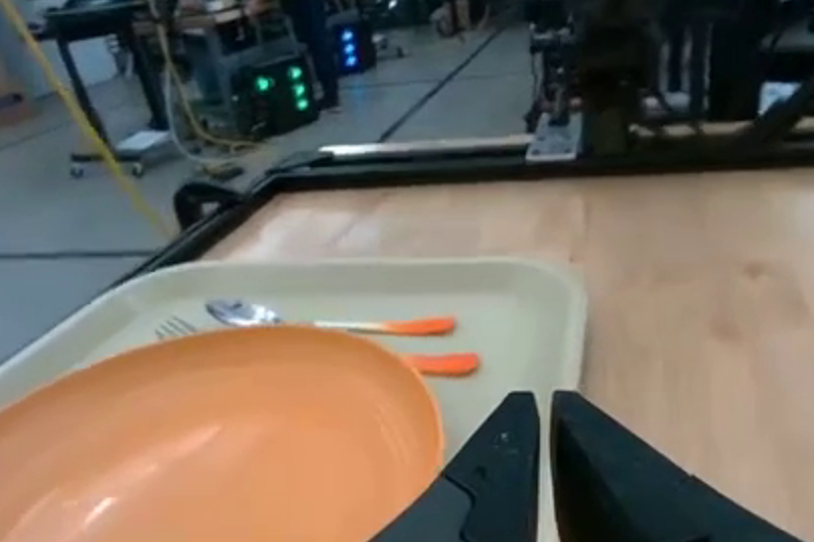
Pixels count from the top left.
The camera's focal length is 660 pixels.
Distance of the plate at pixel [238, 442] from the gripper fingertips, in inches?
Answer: Distance is 10.9 in.
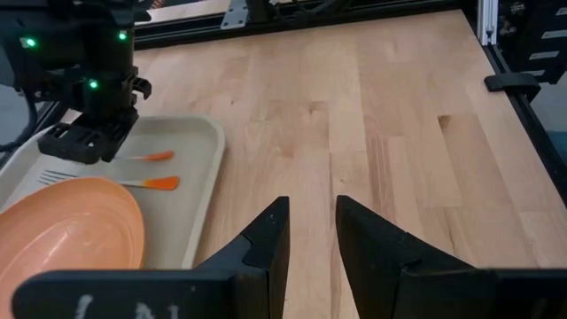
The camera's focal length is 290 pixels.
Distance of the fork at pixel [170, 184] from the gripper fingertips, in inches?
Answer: Distance is 12.6 in.
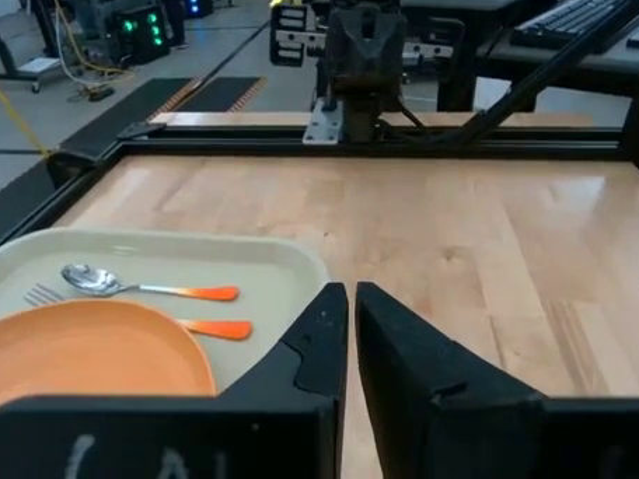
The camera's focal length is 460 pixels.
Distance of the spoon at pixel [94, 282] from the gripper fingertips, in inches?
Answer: Distance is 15.4 in.
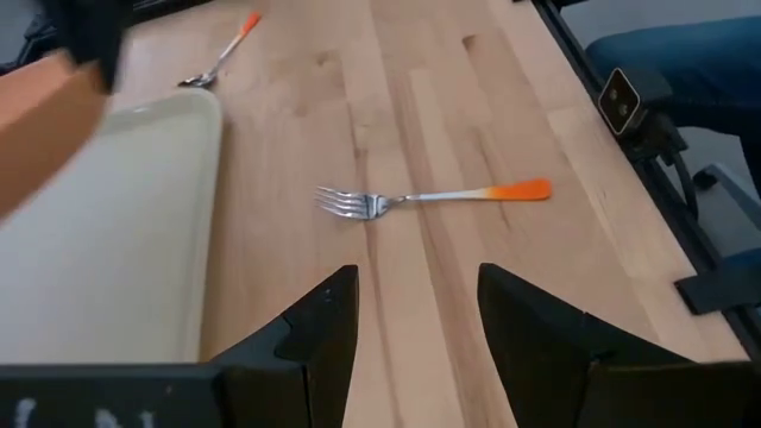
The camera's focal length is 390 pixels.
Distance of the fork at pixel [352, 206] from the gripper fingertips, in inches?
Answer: Distance is 10.0 in.
